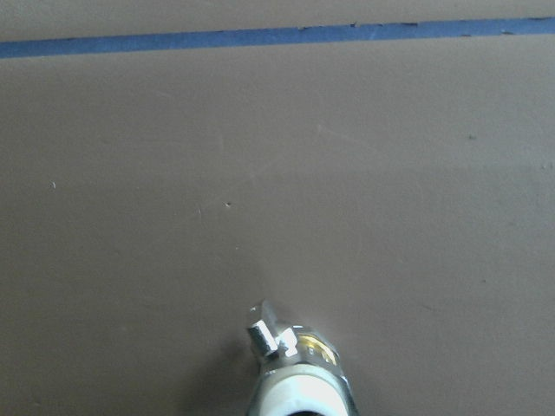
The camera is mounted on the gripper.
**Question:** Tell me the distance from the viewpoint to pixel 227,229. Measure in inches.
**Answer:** 9.2in.

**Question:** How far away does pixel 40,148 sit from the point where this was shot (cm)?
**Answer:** 23.7cm.

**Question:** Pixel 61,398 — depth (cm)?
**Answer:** 23.0cm.

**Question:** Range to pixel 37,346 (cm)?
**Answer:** 23.1cm.

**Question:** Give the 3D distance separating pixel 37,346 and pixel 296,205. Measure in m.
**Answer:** 0.169m.

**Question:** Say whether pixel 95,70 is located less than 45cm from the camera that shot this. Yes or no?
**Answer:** Yes.

